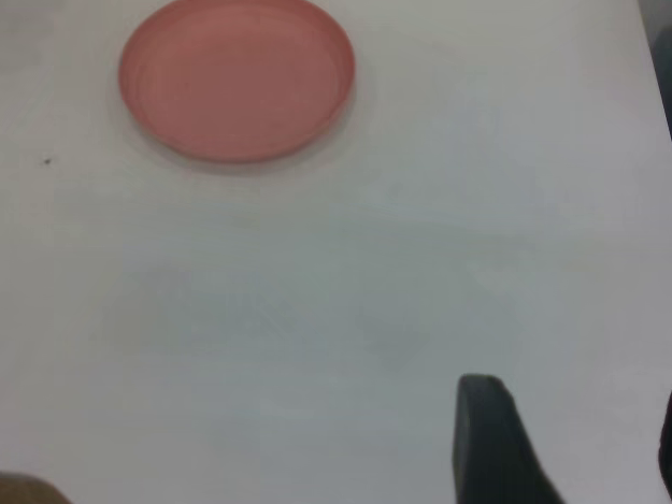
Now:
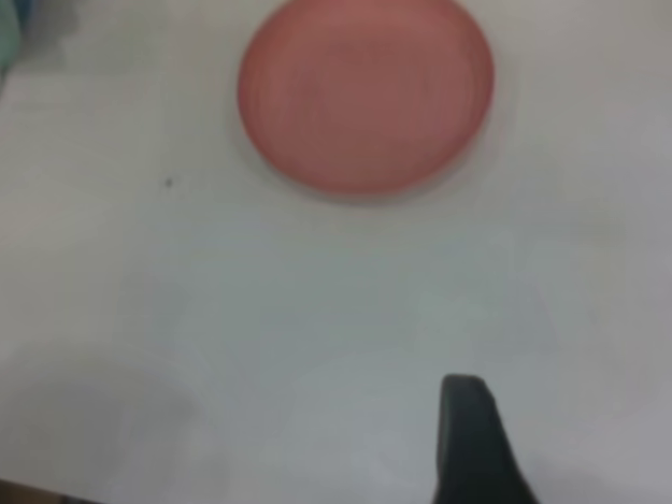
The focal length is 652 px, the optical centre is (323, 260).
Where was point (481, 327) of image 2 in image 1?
[356, 266]
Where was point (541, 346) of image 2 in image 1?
[411, 278]
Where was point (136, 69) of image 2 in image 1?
[16, 66]
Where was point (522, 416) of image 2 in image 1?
[398, 338]
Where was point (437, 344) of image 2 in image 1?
[317, 283]
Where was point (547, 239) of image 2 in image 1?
[410, 192]
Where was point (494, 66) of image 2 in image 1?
[353, 62]
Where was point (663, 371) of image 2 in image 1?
[518, 291]
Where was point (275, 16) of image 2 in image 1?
[155, 20]
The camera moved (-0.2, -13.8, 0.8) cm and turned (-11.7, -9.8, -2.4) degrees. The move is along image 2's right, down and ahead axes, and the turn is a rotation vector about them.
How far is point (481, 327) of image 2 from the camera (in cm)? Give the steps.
Match in image 1: (356, 266)
Lens distortion: small
With the camera's turn undone = (356, 266) rotated by (11.7, 9.8, 2.4) degrees = (475, 133)
Parallax in y = 133 − 327 = -194 px
Pixels from centre = 133 − 260 = -127 px
Depth = (focal length × move down − pixels from centre × move ahead) ÷ parallax = (652 × (-13.8) − (-127) × 0.8) ÷ (-194) = (-8997.6 − (-101.6)) ÷ (-194) = -8896 ÷ (-194) = 45.9 cm
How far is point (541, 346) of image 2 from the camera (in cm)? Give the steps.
Match in image 1: (411, 278)
Lens distortion: small
With the camera's turn undone = (411, 278) rotated by (11.7, 9.8, 2.4) degrees = (533, 148)
Parallax in y = 148 − 346 = -198 px
Pixels from centre = 148 − 260 = -112 px
Depth = (focal length × move down − pixels from centre × move ahead) ÷ parallax = (652 × (-13.8) − (-112) × 0.8) ÷ (-198) = (-8997.6 − (-89.6)) ÷ (-198) = -8908 ÷ (-198) = 45.0 cm
